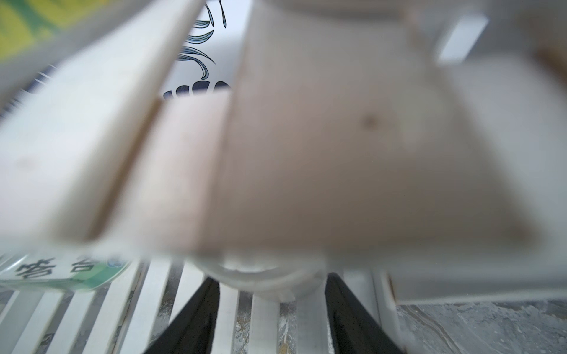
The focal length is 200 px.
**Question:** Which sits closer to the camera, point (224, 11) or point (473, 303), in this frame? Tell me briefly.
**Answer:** Looks like point (473, 303).

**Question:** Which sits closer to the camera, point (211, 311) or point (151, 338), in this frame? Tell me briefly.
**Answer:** Looks like point (211, 311).

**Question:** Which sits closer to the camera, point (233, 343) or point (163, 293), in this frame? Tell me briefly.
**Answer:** Looks like point (233, 343).

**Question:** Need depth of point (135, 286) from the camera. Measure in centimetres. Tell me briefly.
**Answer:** The depth is 16.2 centimeters.

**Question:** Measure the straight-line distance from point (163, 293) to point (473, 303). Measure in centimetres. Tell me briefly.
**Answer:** I get 32.5 centimeters.

